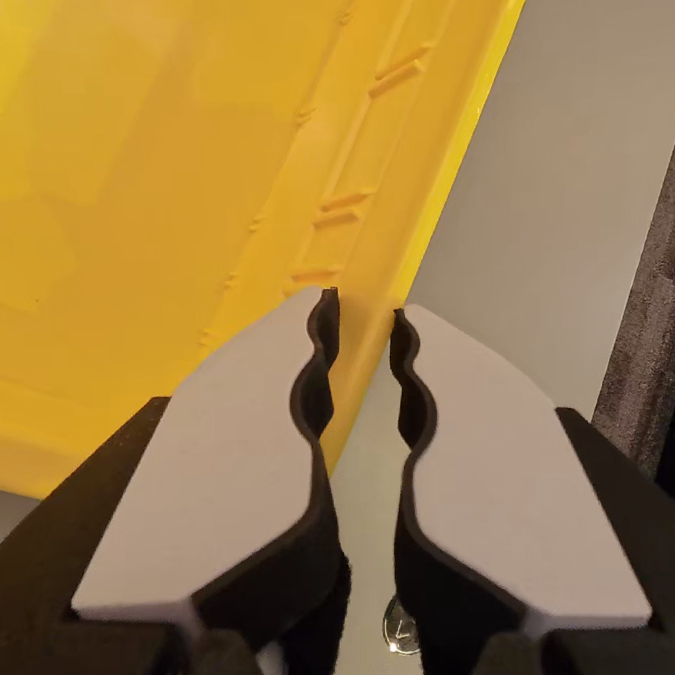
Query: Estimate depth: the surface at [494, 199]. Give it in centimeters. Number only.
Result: 26.6
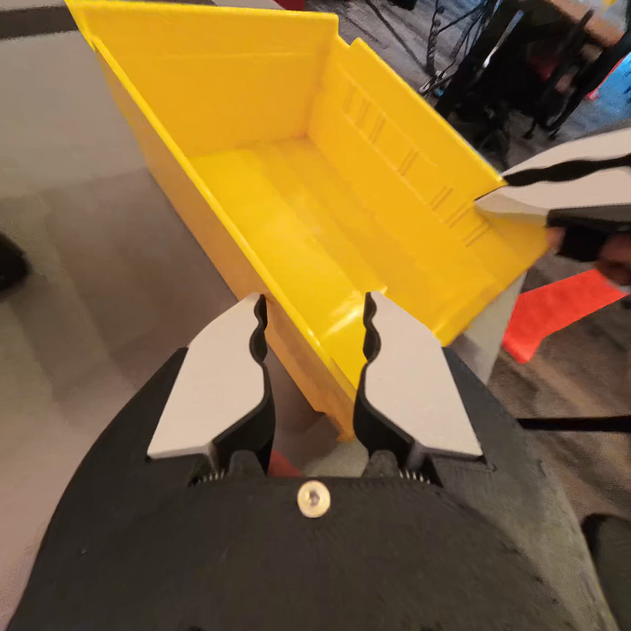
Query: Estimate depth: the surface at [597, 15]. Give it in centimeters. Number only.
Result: 86.7
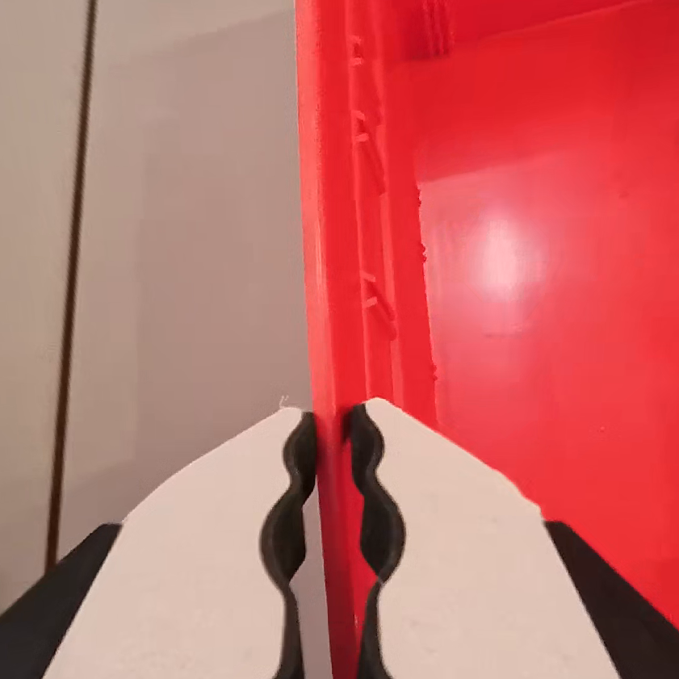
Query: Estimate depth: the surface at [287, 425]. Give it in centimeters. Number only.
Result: 11.6
